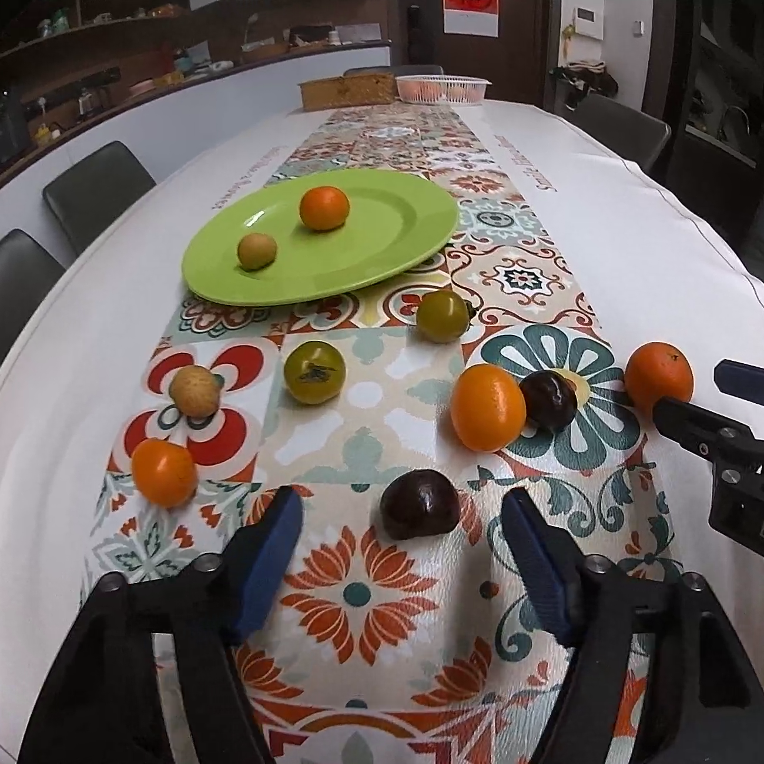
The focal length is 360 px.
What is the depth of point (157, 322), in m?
0.218
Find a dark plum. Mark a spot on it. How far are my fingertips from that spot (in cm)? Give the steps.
Where the fingertips would meet: pixel (400, 493), depth ~ 13.1 cm
Dark plum: pixel (419, 511), depth ~ 12.0 cm
Ahead = object depth - fingertip depth = 12.0 - 13.1 = -1.1 cm
Right of the fingertips ~ 0.7 cm
Down from the fingertips ~ 0.4 cm
Distance = sqrt(ahead**2 + right**2 + down**2) = sqrt((-1.1)**2 + 0.7**2 + 0.4**2) = 1.4 cm
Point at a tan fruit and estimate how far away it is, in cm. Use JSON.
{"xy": [194, 390], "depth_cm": 15.3}
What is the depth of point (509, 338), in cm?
18.9
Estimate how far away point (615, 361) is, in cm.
18.0
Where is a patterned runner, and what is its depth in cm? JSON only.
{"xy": [369, 593], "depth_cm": 11.9}
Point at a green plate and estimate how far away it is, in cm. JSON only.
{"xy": [399, 247], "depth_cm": 22.5}
